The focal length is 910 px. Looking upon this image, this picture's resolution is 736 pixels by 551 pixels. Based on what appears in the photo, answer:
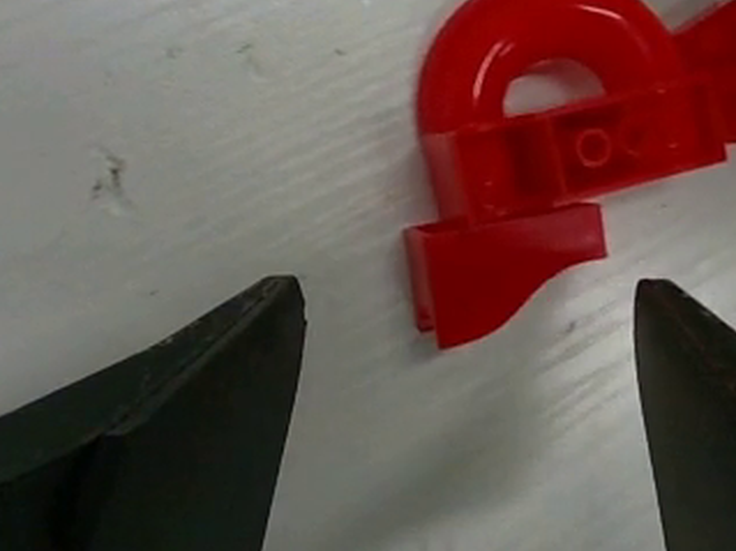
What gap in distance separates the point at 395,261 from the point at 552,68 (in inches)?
1.78

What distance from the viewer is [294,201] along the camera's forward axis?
158 mm

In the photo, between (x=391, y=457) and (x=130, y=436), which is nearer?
(x=130, y=436)

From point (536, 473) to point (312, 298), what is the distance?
5.4 centimetres

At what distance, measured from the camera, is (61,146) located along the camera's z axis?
151 millimetres

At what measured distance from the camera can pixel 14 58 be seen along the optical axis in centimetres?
14.9

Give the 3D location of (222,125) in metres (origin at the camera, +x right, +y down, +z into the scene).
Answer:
(-0.024, -0.025, 0.154)

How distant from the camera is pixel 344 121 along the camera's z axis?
15.7 centimetres

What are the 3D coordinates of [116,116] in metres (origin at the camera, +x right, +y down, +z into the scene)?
(-0.040, -0.026, 0.152)

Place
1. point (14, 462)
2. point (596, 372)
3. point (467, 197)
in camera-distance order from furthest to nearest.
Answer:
point (596, 372), point (467, 197), point (14, 462)

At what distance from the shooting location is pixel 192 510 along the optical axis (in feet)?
0.34

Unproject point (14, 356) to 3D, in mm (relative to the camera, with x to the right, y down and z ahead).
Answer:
(-55, 12, 155)

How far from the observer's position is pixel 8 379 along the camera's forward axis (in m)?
0.15

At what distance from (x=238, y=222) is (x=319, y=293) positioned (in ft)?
0.06

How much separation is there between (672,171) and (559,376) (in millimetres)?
46

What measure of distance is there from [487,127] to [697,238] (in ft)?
0.17

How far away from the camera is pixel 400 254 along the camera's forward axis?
16.2 cm

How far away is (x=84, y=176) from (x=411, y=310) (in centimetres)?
5.8

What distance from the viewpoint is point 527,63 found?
15.2cm

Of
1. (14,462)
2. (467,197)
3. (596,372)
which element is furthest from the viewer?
(596,372)

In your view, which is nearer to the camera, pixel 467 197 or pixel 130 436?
pixel 130 436

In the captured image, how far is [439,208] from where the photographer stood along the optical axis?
16.1cm

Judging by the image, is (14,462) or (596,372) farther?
(596,372)
